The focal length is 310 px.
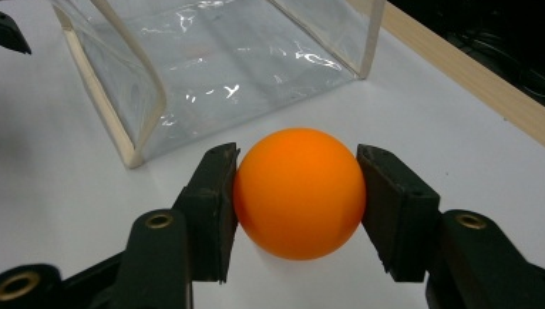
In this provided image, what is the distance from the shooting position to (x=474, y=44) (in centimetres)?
150.6

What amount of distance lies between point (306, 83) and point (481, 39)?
1671 mm

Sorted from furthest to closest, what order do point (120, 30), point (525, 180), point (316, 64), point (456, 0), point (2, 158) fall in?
1. point (456, 0)
2. point (316, 64)
3. point (525, 180)
4. point (2, 158)
5. point (120, 30)

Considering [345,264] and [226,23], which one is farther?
[226,23]

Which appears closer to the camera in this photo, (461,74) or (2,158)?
(2,158)

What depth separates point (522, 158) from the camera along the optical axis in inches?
11.04

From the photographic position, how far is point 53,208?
21.2cm

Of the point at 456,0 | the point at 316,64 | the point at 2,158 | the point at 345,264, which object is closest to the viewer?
the point at 345,264

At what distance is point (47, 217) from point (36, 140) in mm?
74

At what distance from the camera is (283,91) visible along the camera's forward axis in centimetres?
30.3

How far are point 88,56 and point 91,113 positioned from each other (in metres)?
0.077

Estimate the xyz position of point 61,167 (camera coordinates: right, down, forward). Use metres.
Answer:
(-0.159, 0.010, 0.232)

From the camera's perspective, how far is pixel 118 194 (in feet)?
0.733

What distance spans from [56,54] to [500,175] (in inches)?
17.01

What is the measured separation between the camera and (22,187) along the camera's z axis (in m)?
0.219

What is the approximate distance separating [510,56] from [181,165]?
1.758 metres

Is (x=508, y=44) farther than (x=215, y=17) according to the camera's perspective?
Yes

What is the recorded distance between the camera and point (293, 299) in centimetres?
19.3

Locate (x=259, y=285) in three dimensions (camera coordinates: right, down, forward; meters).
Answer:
(-0.008, 0.083, 0.196)

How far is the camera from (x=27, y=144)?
0.241 metres

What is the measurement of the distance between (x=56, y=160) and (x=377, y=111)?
0.279 meters

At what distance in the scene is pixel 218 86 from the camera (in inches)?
11.82

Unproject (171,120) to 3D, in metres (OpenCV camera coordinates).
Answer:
(-0.088, -0.030, 0.269)
